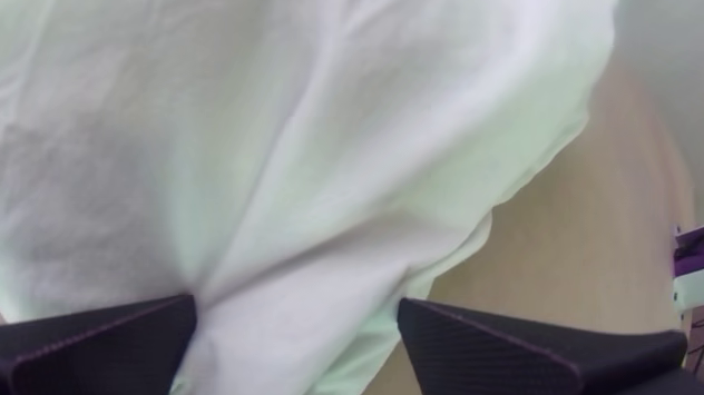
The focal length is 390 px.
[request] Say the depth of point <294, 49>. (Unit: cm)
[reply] 10.6 cm
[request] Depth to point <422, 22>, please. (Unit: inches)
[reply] 4.8 in
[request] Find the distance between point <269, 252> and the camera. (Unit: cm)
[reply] 10.2 cm
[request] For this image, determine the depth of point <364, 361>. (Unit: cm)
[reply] 11.3 cm
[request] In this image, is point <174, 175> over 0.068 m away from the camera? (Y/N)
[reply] Y
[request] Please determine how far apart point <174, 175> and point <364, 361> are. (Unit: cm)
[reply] 7.9 cm
